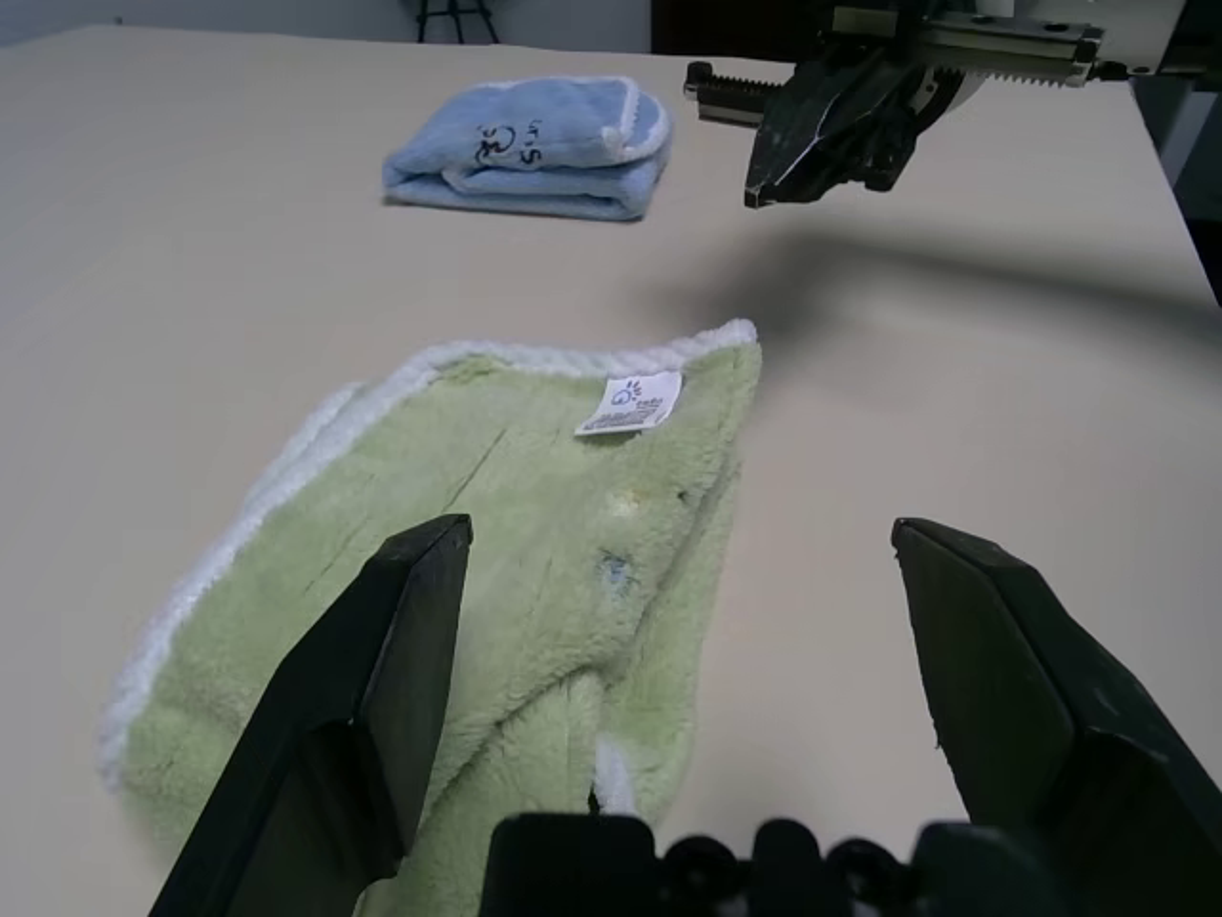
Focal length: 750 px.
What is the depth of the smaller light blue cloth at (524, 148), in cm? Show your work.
Real size ≈ 16.1 cm
Edges: (403, 148), (667, 148)
Size in the image = 667 − 403 = 264 px
Distance from the camera = focal length × real size / size in the image = 750 × 16.1 / 264 = 45.7 cm
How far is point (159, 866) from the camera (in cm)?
17.6
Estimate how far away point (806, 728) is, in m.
0.200
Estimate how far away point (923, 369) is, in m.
0.319
